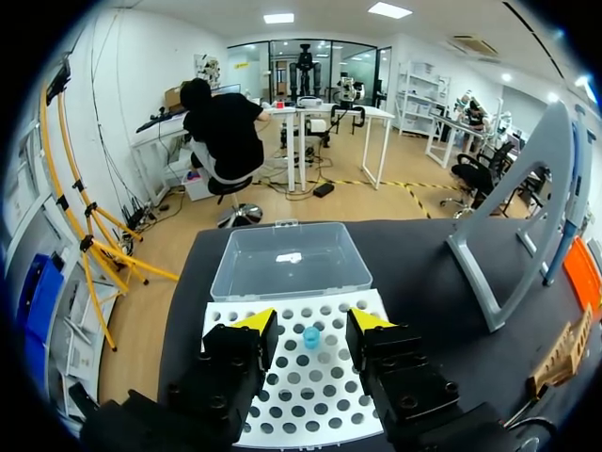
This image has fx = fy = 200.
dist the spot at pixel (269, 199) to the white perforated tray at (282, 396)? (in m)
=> About 1.691 m
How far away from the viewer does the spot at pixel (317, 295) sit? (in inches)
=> About 5.5 in
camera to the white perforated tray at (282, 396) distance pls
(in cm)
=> About 9.0 cm
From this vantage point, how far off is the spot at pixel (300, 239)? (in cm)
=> About 23.3 cm
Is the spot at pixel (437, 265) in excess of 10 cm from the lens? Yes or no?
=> Yes
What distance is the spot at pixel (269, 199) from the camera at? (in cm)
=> About 169.3 cm
